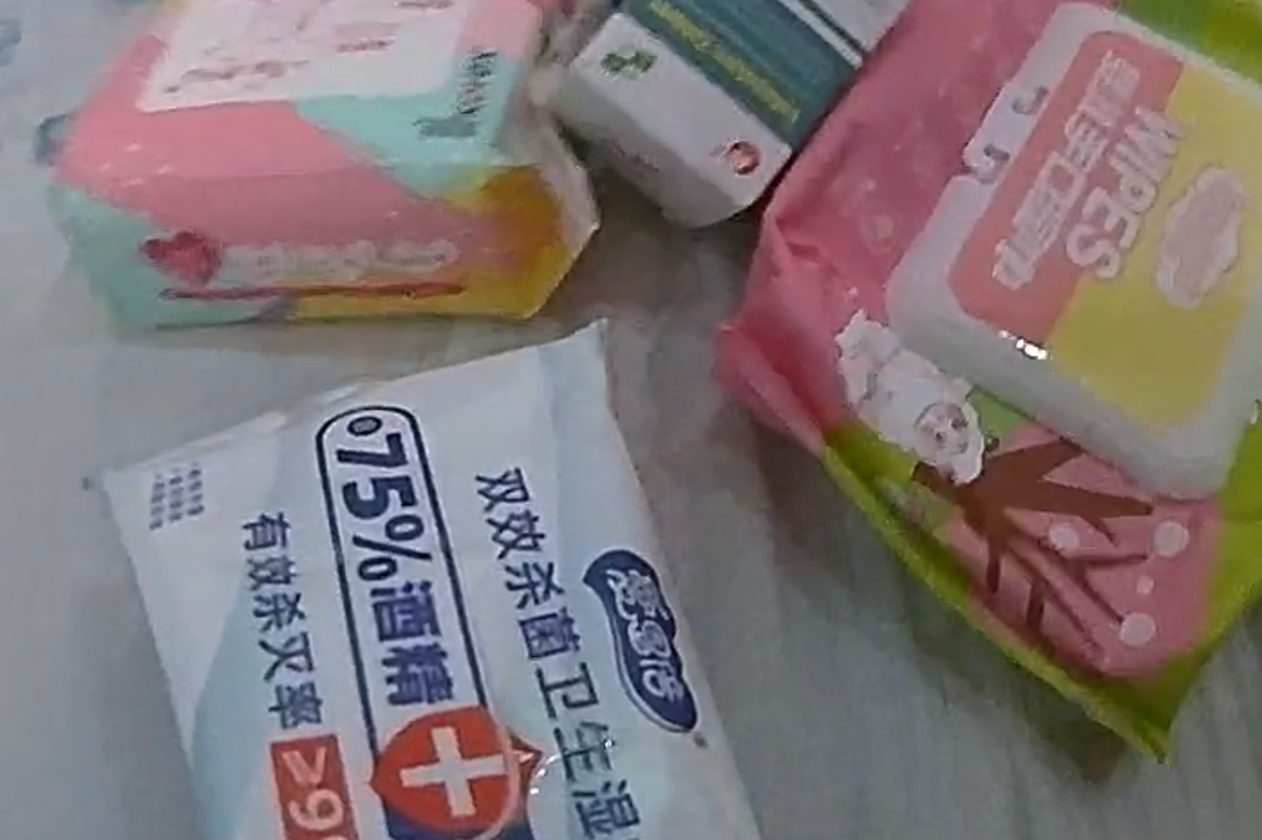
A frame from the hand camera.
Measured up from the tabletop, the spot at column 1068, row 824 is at 0.0 centimeters.
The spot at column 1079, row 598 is 1.9 centimeters above the tabletop.
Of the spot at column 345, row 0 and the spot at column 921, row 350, the spot at column 921, row 350 is lower.
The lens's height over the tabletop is 15.6 centimeters.
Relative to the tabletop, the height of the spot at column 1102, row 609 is 2.0 centimeters.
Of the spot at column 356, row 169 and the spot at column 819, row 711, the spot at column 819, row 711 is lower.
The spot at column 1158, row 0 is 5.5 centimeters above the tabletop.
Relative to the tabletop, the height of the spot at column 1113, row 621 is 2.0 centimeters.
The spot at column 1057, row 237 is 3.6 centimeters above the tabletop.
